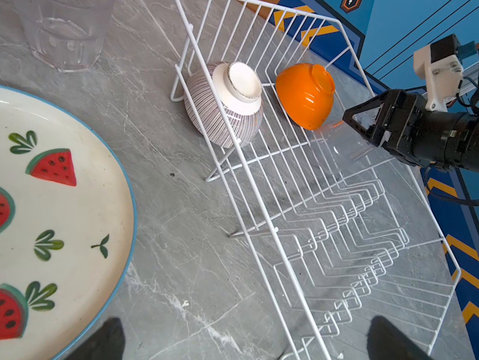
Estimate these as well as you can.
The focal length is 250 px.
To face the orange bowl located at (305, 83) head-on, the arm should shift in its camera frame up.
The dish rack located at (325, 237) is located 34.8 cm from the end effector's fingertips.
Right now, the small grey-striped white bowl located at (246, 123) is 25.3 cm from the gripper tips.
Looking down the gripper's axis, the fingertips are behind the orange bowl located at (305, 83) by 37.4 cm.
